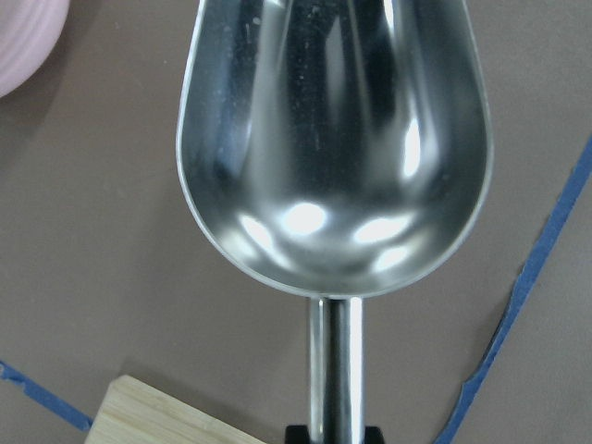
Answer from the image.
<question>how far apart the surface at (104, 352) and the surface at (492, 90)
(in inches)</question>
<answer>11.8 inches</answer>
<question>how far apart the surface at (263, 313) and the surface at (578, 380)
(in inches)</question>
<answer>7.5 inches</answer>
<question>how far apart the surface at (300, 423) and the surface at (228, 87)
(in inches)</question>
<answer>8.3 inches</answer>
<question>What's the camera depth reading for the surface at (228, 87), in inches?</question>
<answer>5.2 inches</answer>
<question>How far from the camera would you say the surface at (263, 313) is, in inches?</question>
<answer>10.6 inches</answer>
